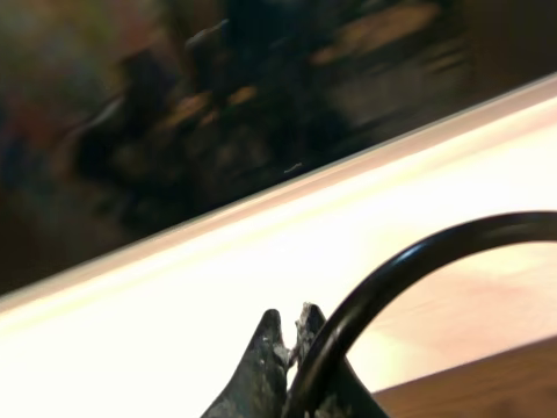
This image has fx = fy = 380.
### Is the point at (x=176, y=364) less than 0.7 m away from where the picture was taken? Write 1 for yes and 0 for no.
1

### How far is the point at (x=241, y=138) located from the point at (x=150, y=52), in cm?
approx 13.6 cm

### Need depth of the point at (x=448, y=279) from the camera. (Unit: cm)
Depth: 48.8 cm.

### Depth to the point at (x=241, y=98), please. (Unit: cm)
Depth: 43.6 cm.

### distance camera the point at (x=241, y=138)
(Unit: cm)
Maybe 45.7 cm.

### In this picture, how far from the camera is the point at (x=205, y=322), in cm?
Roughly 49.9 cm.

